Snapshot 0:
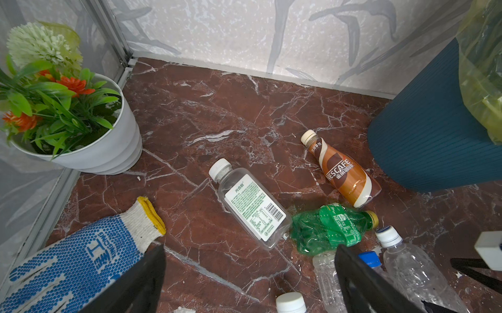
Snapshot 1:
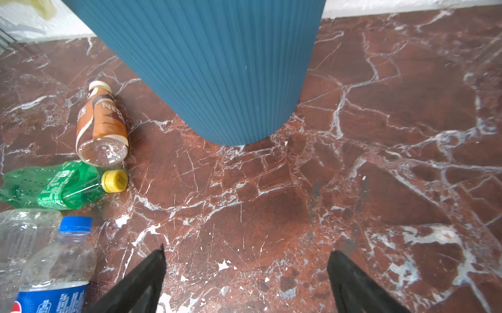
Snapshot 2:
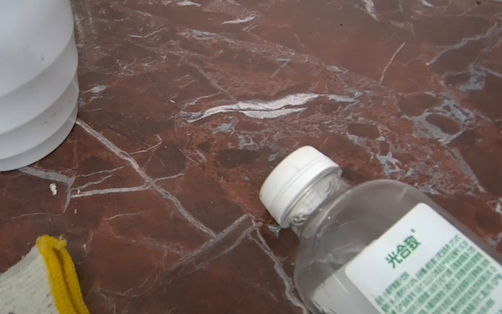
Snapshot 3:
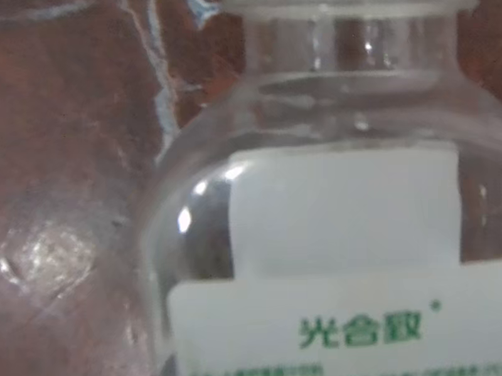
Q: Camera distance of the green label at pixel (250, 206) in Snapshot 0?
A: The depth is 28.7 cm.
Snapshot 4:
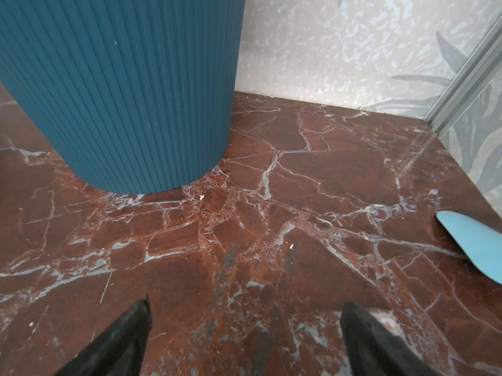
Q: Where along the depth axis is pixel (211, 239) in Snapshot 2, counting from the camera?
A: It's 18.9 cm away.
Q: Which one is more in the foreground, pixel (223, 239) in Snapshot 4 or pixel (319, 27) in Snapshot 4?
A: Closer: pixel (223, 239) in Snapshot 4
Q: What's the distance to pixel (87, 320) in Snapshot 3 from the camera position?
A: Maybe 11.7 cm.
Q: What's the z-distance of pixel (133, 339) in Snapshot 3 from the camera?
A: Close to 11.8 cm.
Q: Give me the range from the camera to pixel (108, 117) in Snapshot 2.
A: Depth: 23.0 cm.
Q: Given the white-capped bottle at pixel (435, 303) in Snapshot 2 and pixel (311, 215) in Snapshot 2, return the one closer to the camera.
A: The white-capped bottle at pixel (435, 303) in Snapshot 2 is closer to the camera.
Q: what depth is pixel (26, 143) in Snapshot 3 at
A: 10.3 cm from the camera.
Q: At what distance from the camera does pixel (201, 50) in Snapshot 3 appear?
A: Depth: 9.3 cm.
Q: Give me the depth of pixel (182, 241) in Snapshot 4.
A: Somewhere near 18.9 cm.
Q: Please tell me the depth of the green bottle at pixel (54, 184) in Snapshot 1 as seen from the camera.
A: 23.8 cm from the camera.
